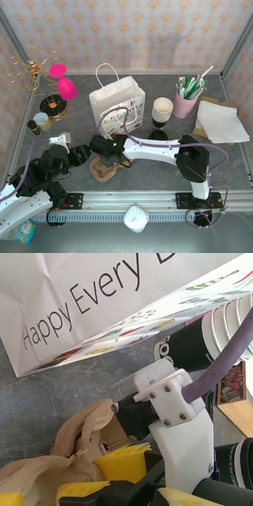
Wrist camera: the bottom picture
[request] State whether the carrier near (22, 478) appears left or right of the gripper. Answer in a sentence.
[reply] To bring the tool in line with the carrier near (22, 478), nudge it left.
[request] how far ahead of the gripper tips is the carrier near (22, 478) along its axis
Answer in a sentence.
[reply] The fingertips would draw even with the carrier near (22, 478) after a forward move of 84 millimetres.
